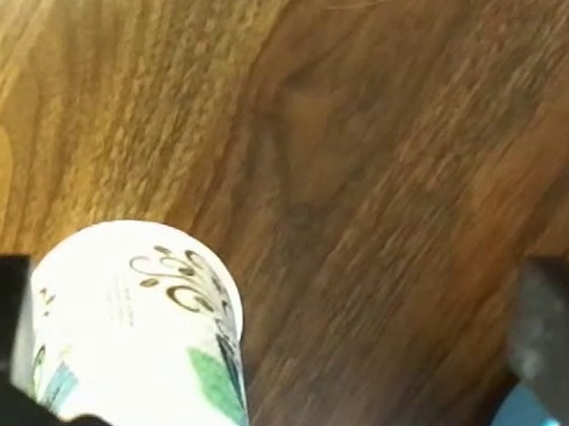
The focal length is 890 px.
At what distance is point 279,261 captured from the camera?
0.36 meters

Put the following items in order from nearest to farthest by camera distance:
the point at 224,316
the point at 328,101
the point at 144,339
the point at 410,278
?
the point at 144,339 → the point at 224,316 → the point at 328,101 → the point at 410,278

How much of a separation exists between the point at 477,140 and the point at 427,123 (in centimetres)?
2.1

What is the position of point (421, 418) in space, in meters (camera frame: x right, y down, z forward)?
(0.055, 0.085, 0.392)

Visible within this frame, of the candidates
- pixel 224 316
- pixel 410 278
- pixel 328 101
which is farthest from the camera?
pixel 410 278

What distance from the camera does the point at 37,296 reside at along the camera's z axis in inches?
12.73

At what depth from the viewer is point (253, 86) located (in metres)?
0.33

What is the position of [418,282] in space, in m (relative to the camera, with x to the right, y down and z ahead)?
(0.051, 0.027, 0.372)

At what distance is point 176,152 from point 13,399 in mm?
233

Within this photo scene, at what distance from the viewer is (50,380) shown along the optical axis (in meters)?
0.27

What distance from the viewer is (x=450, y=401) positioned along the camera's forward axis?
39.2 centimetres

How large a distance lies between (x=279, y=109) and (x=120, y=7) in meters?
0.07

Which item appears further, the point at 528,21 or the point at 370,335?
the point at 370,335

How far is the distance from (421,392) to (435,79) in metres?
0.13

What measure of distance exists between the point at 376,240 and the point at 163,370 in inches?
5.14

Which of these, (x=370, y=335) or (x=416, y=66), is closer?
(x=416, y=66)

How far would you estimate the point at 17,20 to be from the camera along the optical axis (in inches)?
12.05

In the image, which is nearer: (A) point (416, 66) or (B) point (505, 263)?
(A) point (416, 66)

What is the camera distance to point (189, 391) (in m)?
0.25

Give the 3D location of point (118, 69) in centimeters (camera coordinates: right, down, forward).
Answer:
(-6.0, -5.2, 32.0)

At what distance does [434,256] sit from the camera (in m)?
0.37

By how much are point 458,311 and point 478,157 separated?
6.4cm

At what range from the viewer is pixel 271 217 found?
350mm
